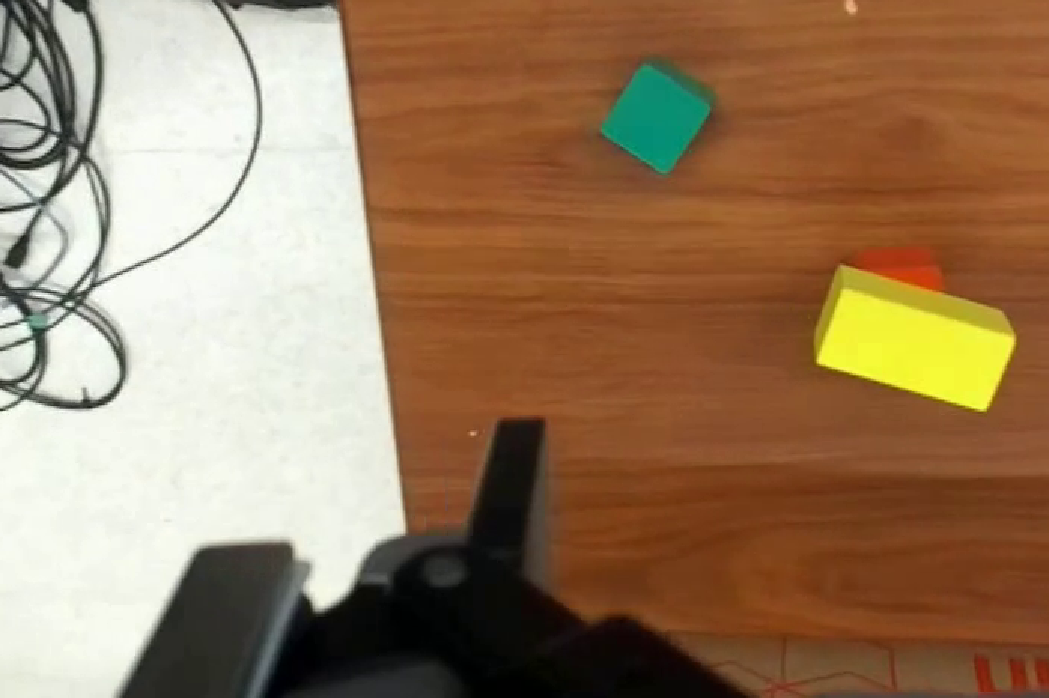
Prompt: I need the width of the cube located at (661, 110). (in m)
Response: About 0.029 meters.

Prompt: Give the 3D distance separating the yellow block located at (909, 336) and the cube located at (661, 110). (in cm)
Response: About 11.8 centimeters.

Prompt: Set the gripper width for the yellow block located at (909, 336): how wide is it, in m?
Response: About 0.035 meters.

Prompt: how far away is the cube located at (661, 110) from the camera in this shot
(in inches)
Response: About 15.5 inches.

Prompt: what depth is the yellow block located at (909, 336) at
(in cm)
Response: About 37.4 centimeters.

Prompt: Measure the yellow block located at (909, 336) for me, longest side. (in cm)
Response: About 6.4 centimeters.

